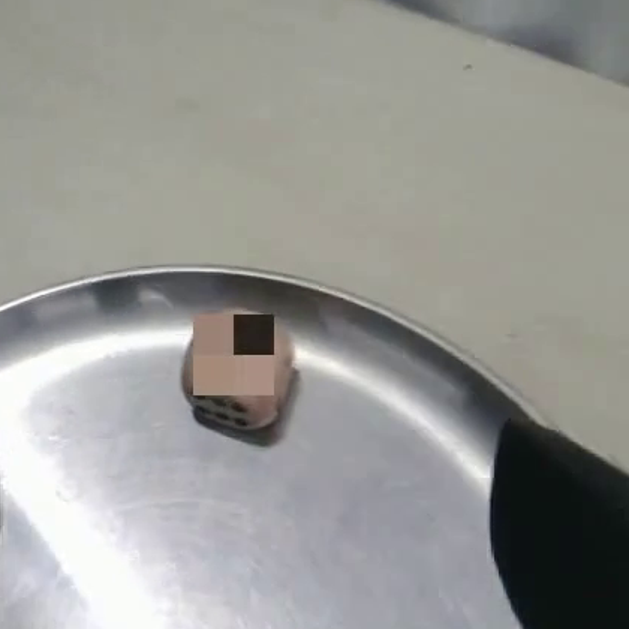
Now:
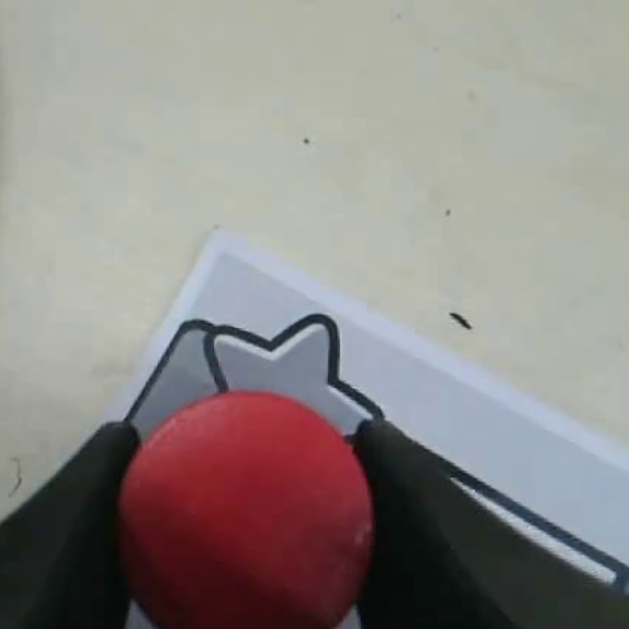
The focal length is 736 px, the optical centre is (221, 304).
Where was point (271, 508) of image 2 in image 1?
out of view
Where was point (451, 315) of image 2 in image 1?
out of view
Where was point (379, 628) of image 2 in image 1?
on the gripper
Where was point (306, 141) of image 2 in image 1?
out of view
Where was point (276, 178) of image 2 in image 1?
out of view
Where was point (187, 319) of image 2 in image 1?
out of view
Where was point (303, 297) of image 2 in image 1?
out of view
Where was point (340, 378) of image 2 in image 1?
out of view
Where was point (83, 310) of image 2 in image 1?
out of view
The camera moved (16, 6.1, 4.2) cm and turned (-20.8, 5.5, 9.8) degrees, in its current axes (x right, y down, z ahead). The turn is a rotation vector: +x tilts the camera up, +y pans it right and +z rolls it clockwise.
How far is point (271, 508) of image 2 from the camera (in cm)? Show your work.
Match in image 1: out of view, so can't triangulate
Estimated depth ≈ 9.6 cm
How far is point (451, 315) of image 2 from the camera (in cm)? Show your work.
Match in image 1: out of view, so can't triangulate
Estimated depth ≈ 15.7 cm
